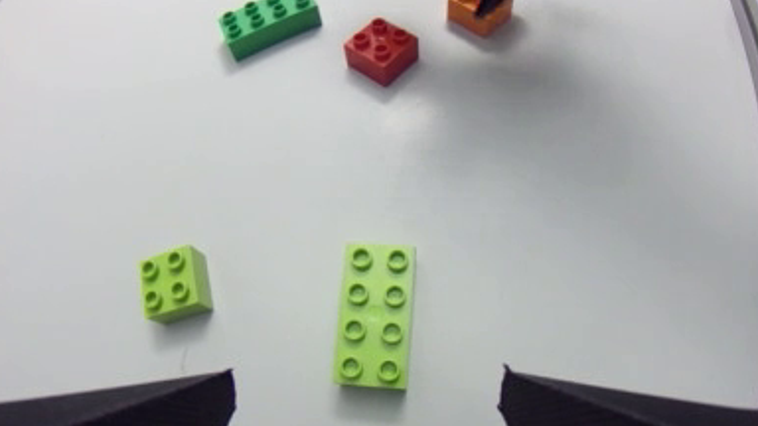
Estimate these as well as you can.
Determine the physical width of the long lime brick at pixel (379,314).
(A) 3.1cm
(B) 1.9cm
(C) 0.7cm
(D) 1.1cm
A

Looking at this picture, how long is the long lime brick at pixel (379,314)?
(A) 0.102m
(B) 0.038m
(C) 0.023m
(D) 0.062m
D

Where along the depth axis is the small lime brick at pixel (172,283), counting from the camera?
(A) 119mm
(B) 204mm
B

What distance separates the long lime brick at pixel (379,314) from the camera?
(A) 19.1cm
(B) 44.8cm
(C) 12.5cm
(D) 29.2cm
A

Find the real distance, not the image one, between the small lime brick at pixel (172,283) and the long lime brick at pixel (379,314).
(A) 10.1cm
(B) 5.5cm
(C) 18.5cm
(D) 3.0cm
A

